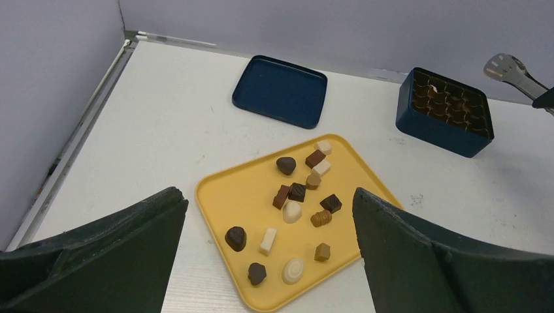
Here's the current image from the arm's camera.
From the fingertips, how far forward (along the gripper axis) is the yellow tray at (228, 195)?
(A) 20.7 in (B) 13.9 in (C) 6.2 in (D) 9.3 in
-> (C) 6.2 in
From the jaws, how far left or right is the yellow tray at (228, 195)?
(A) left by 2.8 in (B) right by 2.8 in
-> (A) left by 2.8 in
